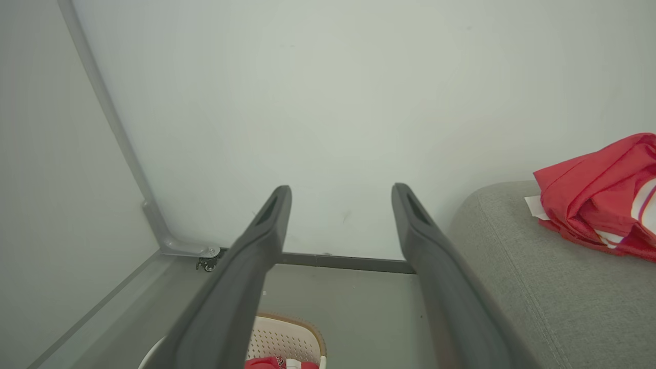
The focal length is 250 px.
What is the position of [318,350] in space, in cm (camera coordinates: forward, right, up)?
(43.7, -1.5, -29.2)

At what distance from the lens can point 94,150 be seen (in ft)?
2.02

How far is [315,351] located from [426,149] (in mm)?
444

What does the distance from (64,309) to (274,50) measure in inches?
29.51

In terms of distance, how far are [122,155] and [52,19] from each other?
334 millimetres

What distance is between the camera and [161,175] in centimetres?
73.6

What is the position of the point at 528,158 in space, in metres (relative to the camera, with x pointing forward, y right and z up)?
(0.494, 0.398, 0.048)

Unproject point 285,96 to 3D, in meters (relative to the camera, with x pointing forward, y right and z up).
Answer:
(0.548, -0.090, 0.184)

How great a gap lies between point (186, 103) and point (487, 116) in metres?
0.66

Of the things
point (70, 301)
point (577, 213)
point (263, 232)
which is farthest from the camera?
point (70, 301)

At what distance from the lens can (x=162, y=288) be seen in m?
0.77

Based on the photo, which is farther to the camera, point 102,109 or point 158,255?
point 158,255

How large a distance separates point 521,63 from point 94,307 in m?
1.07

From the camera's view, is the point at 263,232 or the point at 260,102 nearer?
the point at 263,232

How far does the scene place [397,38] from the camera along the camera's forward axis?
45.1 cm

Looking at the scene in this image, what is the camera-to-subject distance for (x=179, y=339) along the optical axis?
0.177ft

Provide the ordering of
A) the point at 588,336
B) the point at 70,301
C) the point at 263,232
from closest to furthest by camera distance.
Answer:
the point at 263,232 < the point at 588,336 < the point at 70,301

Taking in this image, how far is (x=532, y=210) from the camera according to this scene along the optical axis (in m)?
0.33

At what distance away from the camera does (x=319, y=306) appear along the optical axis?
2.159 feet

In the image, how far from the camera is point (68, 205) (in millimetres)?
565

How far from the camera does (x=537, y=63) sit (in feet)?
1.37

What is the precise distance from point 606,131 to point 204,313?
66.8cm
